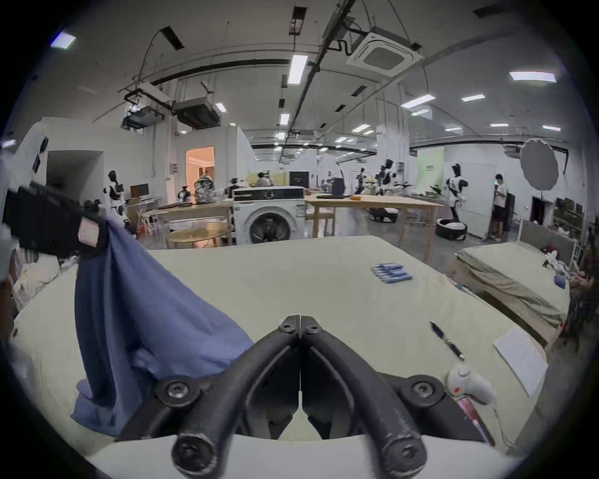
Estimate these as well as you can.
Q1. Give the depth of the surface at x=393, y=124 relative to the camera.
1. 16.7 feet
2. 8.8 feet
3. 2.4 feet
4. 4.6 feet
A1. 1

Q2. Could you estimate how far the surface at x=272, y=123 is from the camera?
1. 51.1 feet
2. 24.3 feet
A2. 2

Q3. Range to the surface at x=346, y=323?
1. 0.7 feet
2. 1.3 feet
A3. 2

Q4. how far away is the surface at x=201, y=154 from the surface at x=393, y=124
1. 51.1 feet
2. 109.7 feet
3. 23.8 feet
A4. 3

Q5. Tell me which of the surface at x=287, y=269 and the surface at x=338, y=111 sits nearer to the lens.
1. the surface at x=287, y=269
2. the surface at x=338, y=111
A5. 1

